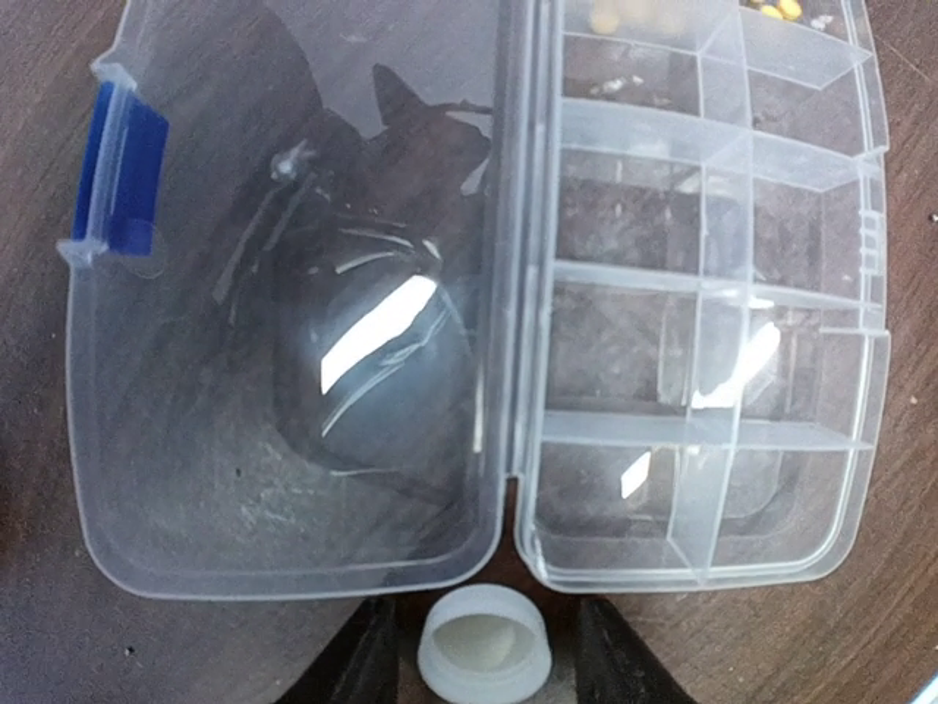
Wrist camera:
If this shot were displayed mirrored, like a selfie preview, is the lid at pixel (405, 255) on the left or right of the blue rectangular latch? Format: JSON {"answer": "left"}
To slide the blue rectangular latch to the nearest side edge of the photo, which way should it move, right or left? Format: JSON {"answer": "left"}
